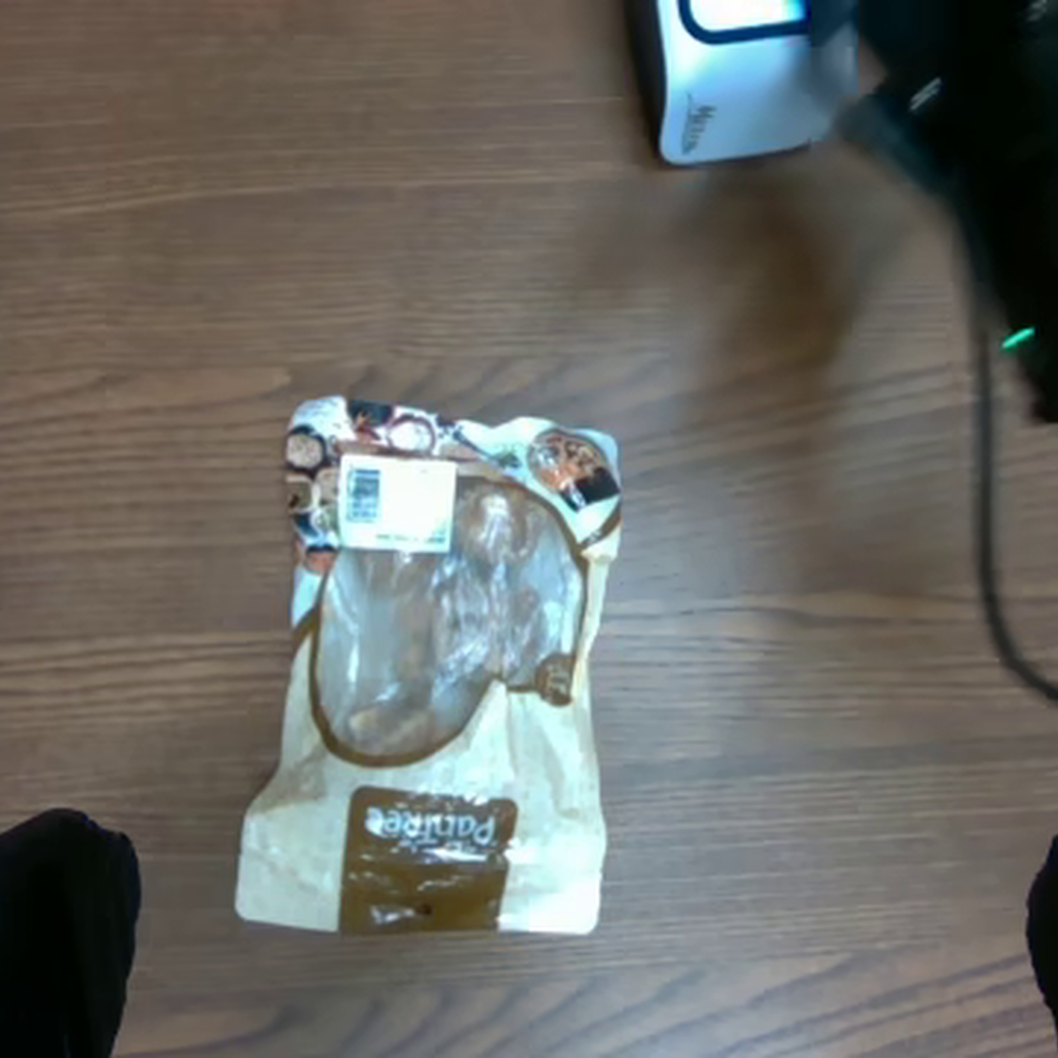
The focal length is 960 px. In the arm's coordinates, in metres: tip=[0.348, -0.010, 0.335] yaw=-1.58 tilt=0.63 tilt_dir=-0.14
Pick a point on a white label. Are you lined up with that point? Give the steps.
White label: at (395, 489)
Where the gripper would land if it went straight down: (510, 732)
Gap right in the picture ≈ -0.051 m
Gap up in the picture ≈ 0.103 m
Picture right, in the arm's axes = (cos(yaw), sin(yaw)) = (cos(-1.58), sin(-1.58)) = (-0.009, -1.000)
Picture up, in the arm's axes = (-sin(yaw), cos(yaw)) = (1.000, -0.009)
Move = gap right · picture right + gap up · picture up = -0.051 · (-0.009, -1.000) + 0.103 · (1.000, -0.009) = (0.103, 0.050) m
Goal = tip + move = (0.348, -0.010) + (0.103, 0.050) = (0.451, 0.040) m
Length of the move = √(0.103² + 0.050²) = 0.114 m
Lined up (within 0.02 m)? 0.114 ≥ 0.02, so no
